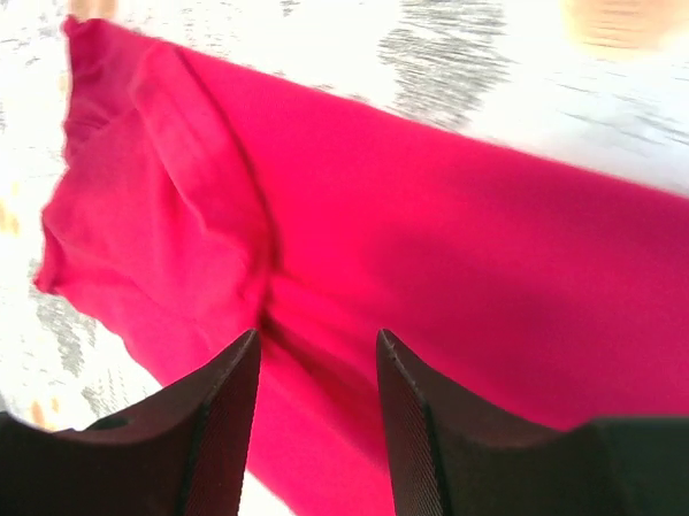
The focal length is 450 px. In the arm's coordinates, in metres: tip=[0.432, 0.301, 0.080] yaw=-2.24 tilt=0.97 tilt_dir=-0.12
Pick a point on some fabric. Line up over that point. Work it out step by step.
Fabric: pixel (230, 198)
Where the gripper would land: (397, 316)
Gap right in the image ≈ -0.081 m
Gap up in the image ≈ 0.053 m
Image right, in the arm's axes = (cos(yaw), sin(yaw)) = (cos(-2.24), sin(-2.24)) = (-0.620, -0.784)
Image up, in the arm's axes = (-sin(yaw), cos(yaw)) = (0.784, -0.620)
Move = gap right × image right + gap up × image up = -0.081 × (-0.620, -0.784) + 0.053 × (0.784, -0.620) = (0.092, 0.031) m
Target = tip + move = (0.432, 0.301) + (0.092, 0.031) = (0.524, 0.332) m
Length of the move = √(0.092² + 0.031²) = 0.097 m
Lined up before the move (within 0.02 m)? 0.097 ≥ 0.02, so no
